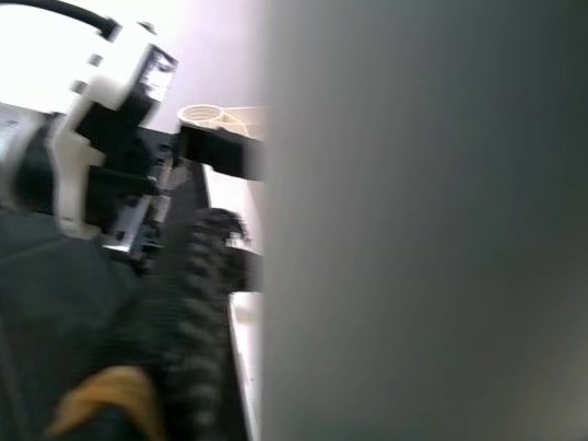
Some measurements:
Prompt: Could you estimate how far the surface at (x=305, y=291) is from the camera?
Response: 6.3 centimeters or so.

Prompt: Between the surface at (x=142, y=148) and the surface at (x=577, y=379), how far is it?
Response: About 19.8 centimeters, straight-line.

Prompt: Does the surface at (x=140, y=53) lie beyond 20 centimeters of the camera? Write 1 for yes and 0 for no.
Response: 0

